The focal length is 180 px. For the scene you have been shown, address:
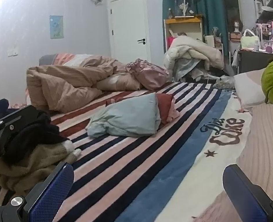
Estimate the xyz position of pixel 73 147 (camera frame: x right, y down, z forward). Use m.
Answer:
(-0.192, 0.108, 0.511)

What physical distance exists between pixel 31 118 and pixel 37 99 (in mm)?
802

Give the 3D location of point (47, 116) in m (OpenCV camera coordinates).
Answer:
(-0.253, 0.014, 0.460)

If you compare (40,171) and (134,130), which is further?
(134,130)

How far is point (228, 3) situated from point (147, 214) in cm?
328.3

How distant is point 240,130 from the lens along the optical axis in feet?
1.830

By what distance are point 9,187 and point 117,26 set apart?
3.827 metres

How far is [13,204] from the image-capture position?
0.066 m

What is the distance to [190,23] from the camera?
2644 mm

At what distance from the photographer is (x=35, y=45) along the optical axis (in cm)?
236.0

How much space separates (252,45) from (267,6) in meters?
0.489

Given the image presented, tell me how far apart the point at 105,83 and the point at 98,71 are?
11.9cm

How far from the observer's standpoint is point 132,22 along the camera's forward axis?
11.035ft

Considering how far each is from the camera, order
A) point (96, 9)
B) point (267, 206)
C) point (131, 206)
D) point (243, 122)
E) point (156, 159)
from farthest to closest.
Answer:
1. point (96, 9)
2. point (243, 122)
3. point (156, 159)
4. point (131, 206)
5. point (267, 206)

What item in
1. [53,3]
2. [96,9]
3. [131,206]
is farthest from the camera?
[96,9]

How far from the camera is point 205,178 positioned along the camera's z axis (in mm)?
375

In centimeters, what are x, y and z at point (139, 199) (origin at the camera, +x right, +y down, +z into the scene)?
(0.4, 18.6, 34.4)

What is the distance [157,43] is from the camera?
3.258 m

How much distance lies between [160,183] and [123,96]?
31.94 inches

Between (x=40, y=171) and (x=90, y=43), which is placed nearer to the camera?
(x=40, y=171)

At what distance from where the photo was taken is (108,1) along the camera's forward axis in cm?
346.5

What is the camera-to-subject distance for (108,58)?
1504mm

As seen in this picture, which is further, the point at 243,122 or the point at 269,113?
the point at 243,122
